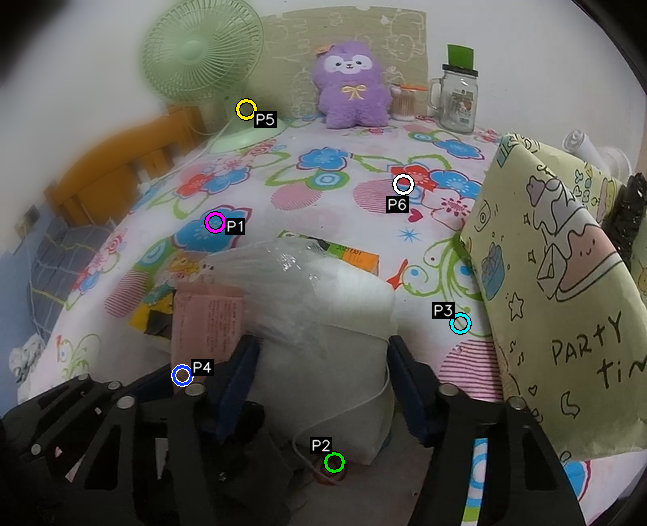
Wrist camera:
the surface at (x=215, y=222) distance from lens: 235 mm
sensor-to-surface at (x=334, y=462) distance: 96 mm
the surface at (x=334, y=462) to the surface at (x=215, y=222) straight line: 231 mm
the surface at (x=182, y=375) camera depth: 103 mm
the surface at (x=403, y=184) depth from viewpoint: 243 mm
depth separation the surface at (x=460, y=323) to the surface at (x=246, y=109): 352 mm
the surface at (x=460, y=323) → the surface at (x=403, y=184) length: 167 mm
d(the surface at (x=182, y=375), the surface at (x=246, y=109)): 608 mm
